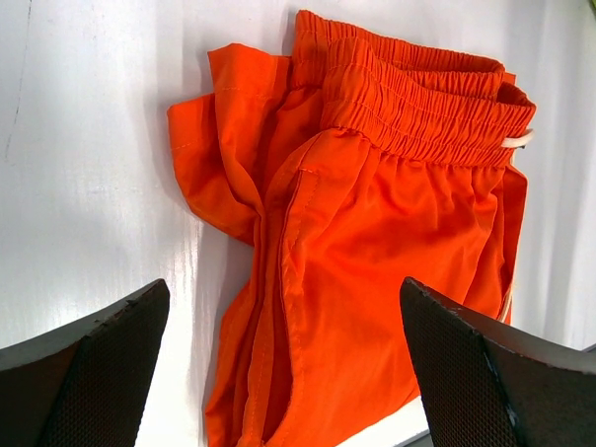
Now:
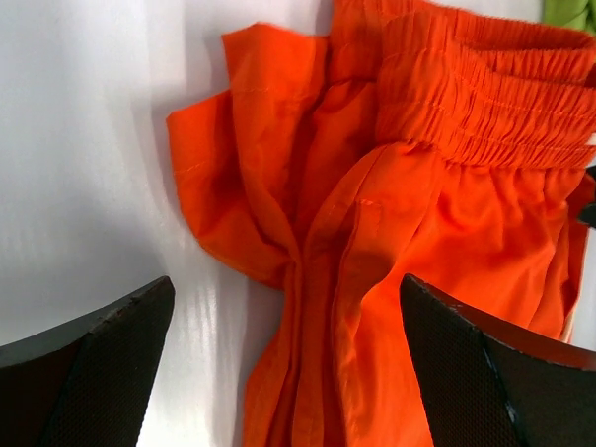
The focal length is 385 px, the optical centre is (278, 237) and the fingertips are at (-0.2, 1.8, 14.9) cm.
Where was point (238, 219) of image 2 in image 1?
[218, 185]
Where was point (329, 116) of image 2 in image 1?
[287, 112]
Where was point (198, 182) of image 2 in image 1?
[189, 156]
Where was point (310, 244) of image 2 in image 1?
[267, 201]
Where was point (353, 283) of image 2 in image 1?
[296, 229]
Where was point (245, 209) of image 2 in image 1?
[223, 178]
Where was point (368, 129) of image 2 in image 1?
[316, 122]
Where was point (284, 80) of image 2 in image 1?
[252, 83]
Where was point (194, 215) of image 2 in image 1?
[185, 181]
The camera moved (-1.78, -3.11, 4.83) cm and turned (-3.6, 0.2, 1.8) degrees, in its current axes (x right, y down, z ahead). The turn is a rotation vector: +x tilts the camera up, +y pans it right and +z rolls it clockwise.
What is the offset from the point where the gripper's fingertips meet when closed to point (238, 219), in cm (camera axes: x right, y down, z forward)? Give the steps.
In image 1: (218, 185)
Lens distortion: small
Without the rotation = (218, 185) rotated by (3.6, -0.2, -1.8) degrees = (214, 162)
Shift in y = 162 - 219 = -57 px
Pixels from centre = 162 - 237 = -75 px
Depth = (focal length * move down - pixels from centre * move ahead) / shift = (385 * (-3.11) - (-75) * 4.83) / (-57) = (-1197.35 - (-362.25)) / (-57) = -835.1 / (-57) = 14.7 cm
Right of the camera = (x - centre x) * depth / focal length = (238 - 278) * 14.7 / 385 = -1.5 cm
Down from the camera = (y - centre y) * depth / focal length = (219 - 237) * 14.7 / 385 = -0.7 cm
Offset = (right, down, depth) - fingertips = (-1.5, -0.7, 14.7) - (-0.2, 1.8, 14.9) = (-1.3, -2.5, -0.2) cm
If I closed now, would that point be between the fingertips? no
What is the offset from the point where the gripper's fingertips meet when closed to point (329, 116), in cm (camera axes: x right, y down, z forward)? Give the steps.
In image 1: (287, 112)
Lens distortion: small
Without the rotation = (287, 112) rotated by (3.6, -0.2, -1.8) degrees = (281, 84)
Shift in x = 281 - 329 = -48 px
Pixels from centre = 281 - 278 = 3 px
Depth = (focal length * move right - pixels from centre * move ahead) / shift = (385 * (-1.78) - 3 * 4.83) / (-48) = (-685.3 - 14.49) / (-48) = -699.79 / (-48) = 14.6 cm
Right of the camera = (x - centre x) * depth / focal length = (329 - 278) * 14.6 / 385 = 1.9 cm
Down from the camera = (y - centre y) * depth / focal length = (116 - 237) * 14.6 / 385 = -4.6 cm
Offset = (right, down, depth) - fingertips = (1.9, -4.6, 14.6) - (-0.2, 1.8, 14.9) = (2.1, -6.4, -0.3) cm
If I closed now, would that point be between the fingertips? no
